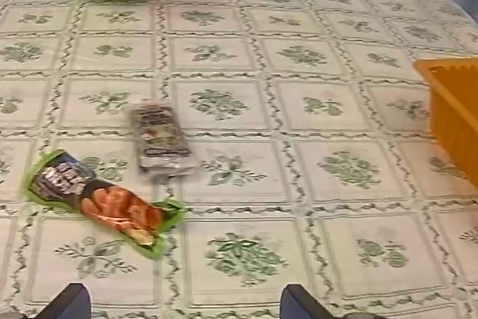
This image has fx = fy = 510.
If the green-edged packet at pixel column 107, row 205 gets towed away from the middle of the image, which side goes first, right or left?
Left
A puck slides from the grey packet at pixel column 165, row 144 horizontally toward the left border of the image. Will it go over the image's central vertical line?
No
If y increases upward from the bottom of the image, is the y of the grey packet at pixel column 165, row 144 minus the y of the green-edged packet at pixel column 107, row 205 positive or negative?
Positive
